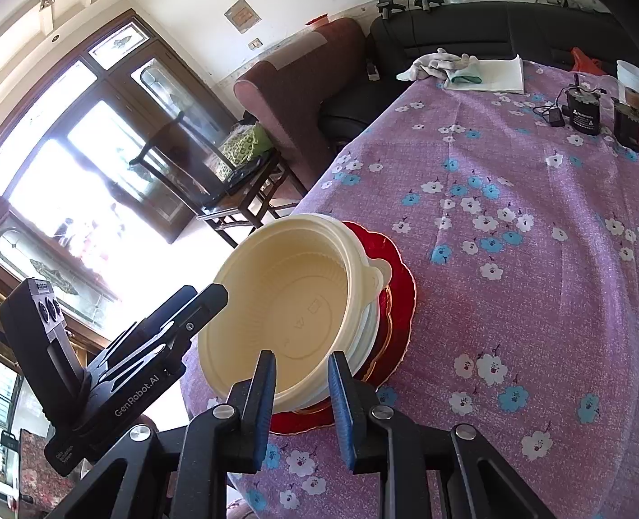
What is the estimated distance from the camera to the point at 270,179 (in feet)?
4.61

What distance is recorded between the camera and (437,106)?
423mm

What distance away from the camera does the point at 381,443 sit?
6.5 cm

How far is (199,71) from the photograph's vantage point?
246.9cm

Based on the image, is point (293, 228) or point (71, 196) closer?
point (293, 228)

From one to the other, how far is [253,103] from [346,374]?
1.40 m

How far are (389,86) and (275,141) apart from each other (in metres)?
0.70

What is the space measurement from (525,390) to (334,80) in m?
1.62

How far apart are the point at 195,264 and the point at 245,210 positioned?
3.727 feet

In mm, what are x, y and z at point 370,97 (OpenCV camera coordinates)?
(269, -823, 1210)

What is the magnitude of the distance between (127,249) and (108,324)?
32.86 inches

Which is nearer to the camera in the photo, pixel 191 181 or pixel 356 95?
pixel 356 95

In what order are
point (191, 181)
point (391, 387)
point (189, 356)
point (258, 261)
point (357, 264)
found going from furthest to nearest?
point (191, 181), point (189, 356), point (258, 261), point (391, 387), point (357, 264)

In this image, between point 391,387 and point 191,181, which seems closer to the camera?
point 391,387

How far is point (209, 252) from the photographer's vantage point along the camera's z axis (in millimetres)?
2116

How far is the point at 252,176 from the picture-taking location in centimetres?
134.3

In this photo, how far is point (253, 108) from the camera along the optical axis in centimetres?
121.9

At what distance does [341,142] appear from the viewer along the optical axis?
1383 mm

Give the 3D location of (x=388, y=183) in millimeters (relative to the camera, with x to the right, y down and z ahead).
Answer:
(93, -103, 355)

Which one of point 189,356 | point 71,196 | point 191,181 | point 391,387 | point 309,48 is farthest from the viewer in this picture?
point 71,196

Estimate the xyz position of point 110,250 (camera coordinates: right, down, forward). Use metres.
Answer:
(-2.194, -0.149, 2.320)

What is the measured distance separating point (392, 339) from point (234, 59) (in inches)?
119.27

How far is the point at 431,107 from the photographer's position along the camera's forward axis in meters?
0.43
